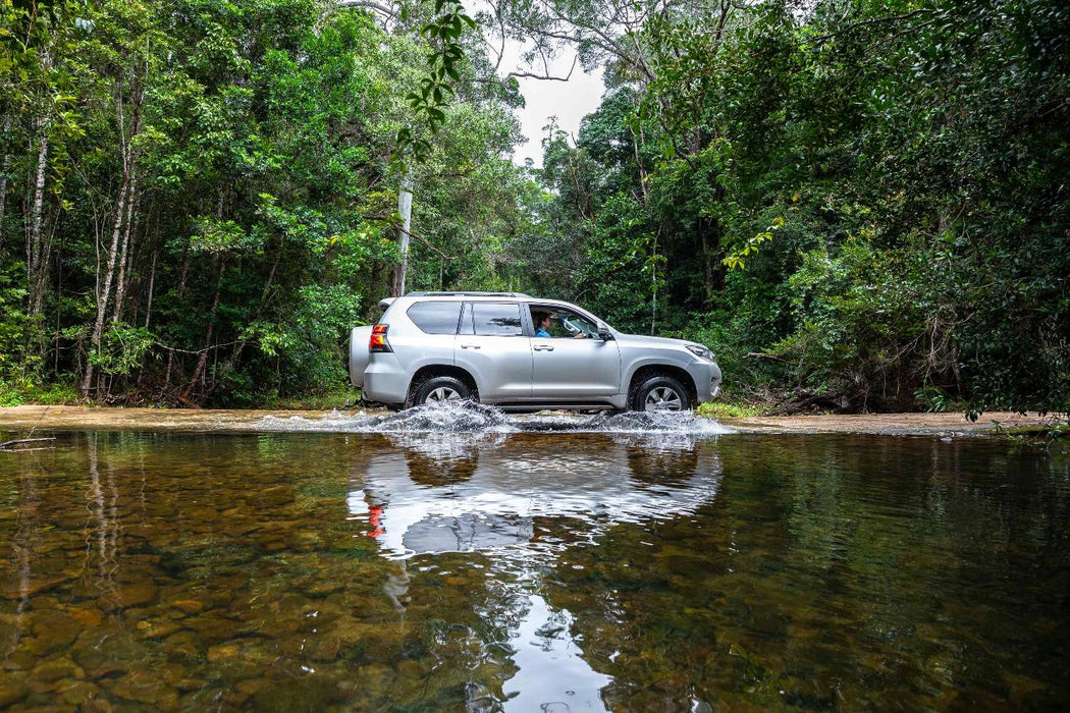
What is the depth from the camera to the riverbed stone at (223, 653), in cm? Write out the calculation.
Opposite edges: (206, 655), (240, 653)
Physical size parallel to the image plane ≈ 9.4 cm
Apparent size = √((240 − 206)² + (655 − 653)²) = 34 px
Focal length ≈ 610 px
Distance = focal length × physical size / apparent size = 610 × 9.4 / 34 = 168.6 cm
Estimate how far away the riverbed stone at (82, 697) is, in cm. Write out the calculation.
Opposite edges: (64, 708), (113, 709)
Physical size parallel to the image plane ≈ 11.8 cm
Apparent size = √((113 − 64)² + (709 − 708)²) = 49 px
Distance = focal length × physical size / apparent size = 610 × 11.8 / 49 = 146.9 cm
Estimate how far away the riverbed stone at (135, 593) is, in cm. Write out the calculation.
Opposite edges: (113, 599), (157, 590)
Physical size parallel to the image plane ≈ 15.4 cm
Apparent size = √((157 − 113)² + (599 − 590)²) = 45 px
Distance = focal length × physical size / apparent size = 610 × 15.4 / 45 = 208.8 cm
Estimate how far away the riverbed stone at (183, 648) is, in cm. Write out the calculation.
Opposite edges: (164, 647), (207, 647)
Physical size parallel to the image plane ≈ 12.4 cm
Apparent size = 207 − 164 = 43 px
Distance = focal length × physical size / apparent size = 610 × 12.4 / 43 = 175.9 cm
